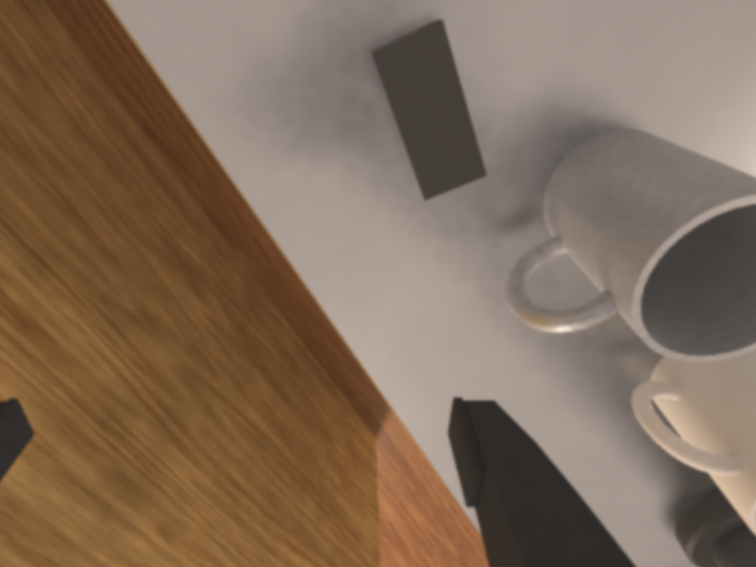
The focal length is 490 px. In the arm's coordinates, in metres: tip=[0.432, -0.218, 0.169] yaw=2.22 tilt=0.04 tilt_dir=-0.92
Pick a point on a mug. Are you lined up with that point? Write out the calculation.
Mug: at (704, 274)
Going straight down, the gripper lands at: (308, 189)
Error right in the image ~ 0.185 m
Error up in the image ~ -0.019 m
Image right, in the arm's axes = (cos(yaw), sin(yaw)) = (cos(2.22), sin(2.22)) = (-0.605, 0.797)
Image up, in the arm's axes = (-sin(yaw), cos(yaw)) = (-0.797, -0.605)
Move = error right * image right + error up * image up = 0.185 * (-0.605, 0.797) + (-0.019) * (-0.797, -0.605) = (-0.097, 0.159) m
Goal = tip + move = (0.432, -0.218) + (-0.097, 0.159) = (0.335, -0.059) m
Distance to move = sqrt((-0.097)**2 + 0.159**2) = 0.186 m
Lined up (within 0.02 m)? 0.186 >= 0.02, so no
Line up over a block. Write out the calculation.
Block: at (430, 108)
Going straight down, the gripper lands at: (308, 189)
Error right in the image ~ 0.060 m
Error up in the image ~ 0.044 m
Image right, in the arm's axes = (cos(yaw), sin(yaw)) = (cos(2.22), sin(2.22)) = (-0.605, 0.797)
Image up, in the arm's axes = (-sin(yaw), cos(yaw)) = (-0.797, -0.605)
Move = error right * image right + error up * image up = 0.060 * (-0.605, 0.797) + 0.044 * (-0.797, -0.605) = (-0.071, 0.021) m
Goal = tip + move = (0.432, -0.218) + (-0.071, 0.021) = (0.361, -0.197) m
Distance to move = sqrt((-0.071)**2 + 0.021**2) = 0.074 m
Lined up before the move (within 0.02 m)? 0.074 >= 0.02, so no
